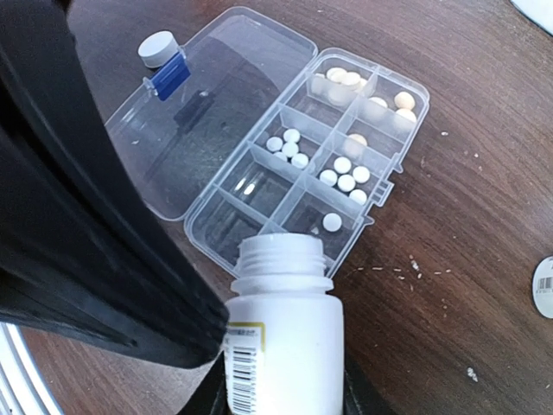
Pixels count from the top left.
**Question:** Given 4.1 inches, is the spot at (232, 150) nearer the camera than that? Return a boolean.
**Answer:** False

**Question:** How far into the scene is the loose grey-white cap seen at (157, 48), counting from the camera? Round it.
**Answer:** About 7 inches

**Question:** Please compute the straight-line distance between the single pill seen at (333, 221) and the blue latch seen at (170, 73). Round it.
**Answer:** About 5 inches

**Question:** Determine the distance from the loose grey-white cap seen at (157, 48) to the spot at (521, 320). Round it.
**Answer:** About 11 inches

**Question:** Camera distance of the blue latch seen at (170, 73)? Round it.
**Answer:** About 6 inches

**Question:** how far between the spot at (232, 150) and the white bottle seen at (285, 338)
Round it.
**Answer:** About 4 inches

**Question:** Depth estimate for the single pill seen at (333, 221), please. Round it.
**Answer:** About 5 inches

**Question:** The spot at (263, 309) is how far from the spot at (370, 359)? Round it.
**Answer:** About 3 inches

